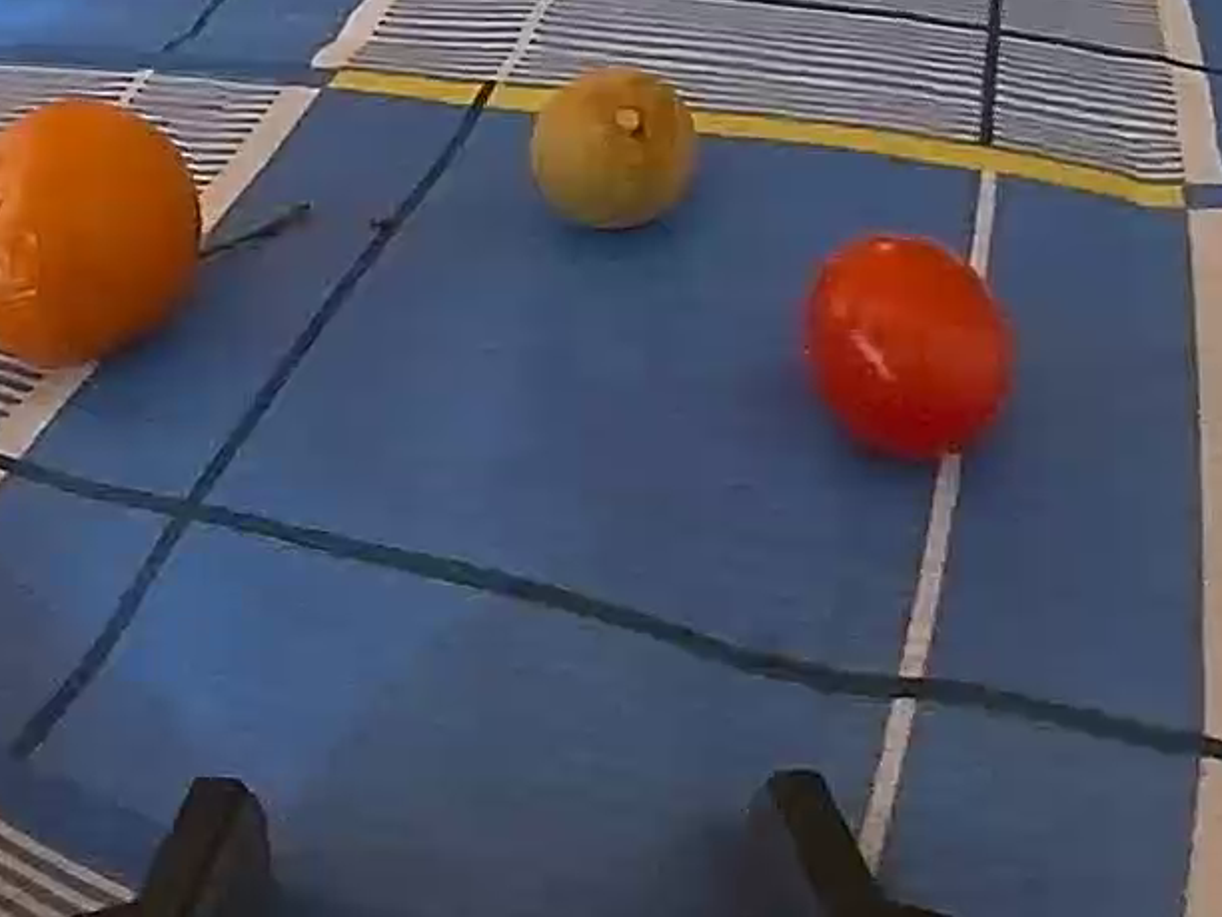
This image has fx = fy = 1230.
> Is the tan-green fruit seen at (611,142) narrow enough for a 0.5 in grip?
No
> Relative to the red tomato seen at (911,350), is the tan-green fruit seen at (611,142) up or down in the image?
Up
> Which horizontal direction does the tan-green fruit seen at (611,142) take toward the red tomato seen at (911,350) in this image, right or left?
Right
